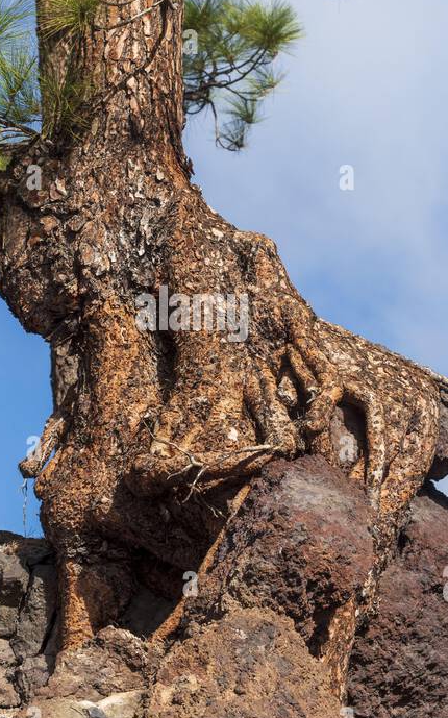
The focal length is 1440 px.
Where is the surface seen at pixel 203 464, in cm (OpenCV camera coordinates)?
(-5, 28, 384)

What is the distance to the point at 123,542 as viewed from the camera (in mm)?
4227

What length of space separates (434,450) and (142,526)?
93 cm

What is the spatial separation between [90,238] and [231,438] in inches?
31.8

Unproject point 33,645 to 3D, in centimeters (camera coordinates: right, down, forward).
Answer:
(-57, 86, 430)

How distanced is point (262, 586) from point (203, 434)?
1.88 ft

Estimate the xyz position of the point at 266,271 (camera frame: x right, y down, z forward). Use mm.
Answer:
(124, -259, 4274)

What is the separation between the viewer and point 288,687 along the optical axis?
3.36 meters

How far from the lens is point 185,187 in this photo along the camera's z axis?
449 centimetres

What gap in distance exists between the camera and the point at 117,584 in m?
4.24

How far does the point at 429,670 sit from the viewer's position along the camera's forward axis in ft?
13.5

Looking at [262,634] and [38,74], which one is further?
[38,74]

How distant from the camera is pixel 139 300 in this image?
14.2 feet

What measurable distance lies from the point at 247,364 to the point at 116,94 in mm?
1025

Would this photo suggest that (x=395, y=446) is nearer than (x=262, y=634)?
No

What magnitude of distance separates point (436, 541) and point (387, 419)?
39 cm

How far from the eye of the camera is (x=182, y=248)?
167 inches

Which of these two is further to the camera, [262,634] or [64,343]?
[64,343]

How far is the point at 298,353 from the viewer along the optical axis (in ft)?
13.5

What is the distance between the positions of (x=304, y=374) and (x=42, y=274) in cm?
91

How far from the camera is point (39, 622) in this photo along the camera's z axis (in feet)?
14.2
